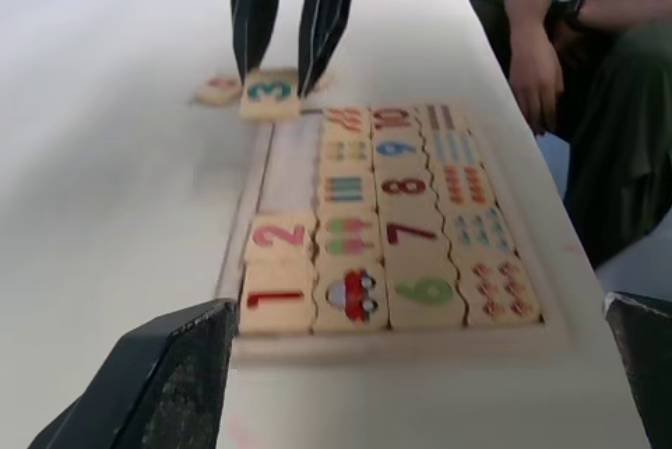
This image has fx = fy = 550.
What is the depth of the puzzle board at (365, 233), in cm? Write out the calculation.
Actual size ≈ 13.4 cm
Edge pixels: (230, 238), (523, 228)
Size in the image = √((523 − 230)² + (238 − 228)²) = 293 px
Distance from the camera = focal length × actual size ÷ size in the image = 550 × 13.4 ÷ 293 = 25.2 cm
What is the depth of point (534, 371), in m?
0.19
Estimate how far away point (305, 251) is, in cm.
23.9
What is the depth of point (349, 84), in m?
0.38
